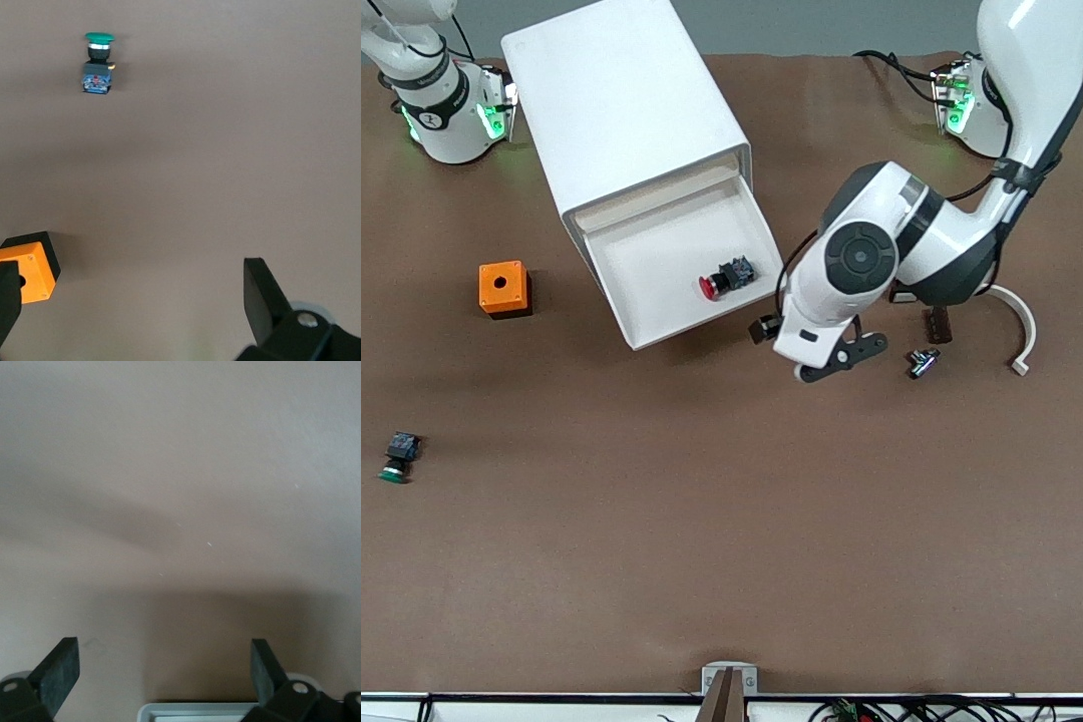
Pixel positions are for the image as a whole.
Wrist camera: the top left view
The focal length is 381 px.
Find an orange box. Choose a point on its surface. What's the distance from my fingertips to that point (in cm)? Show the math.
Where the fingertips would meet: pixel (132, 265), depth ≈ 16.4 cm
Orange box: pixel (26, 268), depth ≈ 53.9 cm
Forward = object depth - fingertip depth = 53.9 - 16.4 = 37.5 cm
Right of the fingertips ≈ -17.6 cm
Down from the fingertips ≈ 14.2 cm
Straight-line distance = √(forward² + right² + down²) = √(37.5² + (-17.6)² + 14.2²) = 43.8 cm
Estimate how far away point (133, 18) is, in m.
0.51
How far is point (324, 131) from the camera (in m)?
0.54
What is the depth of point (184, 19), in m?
0.51
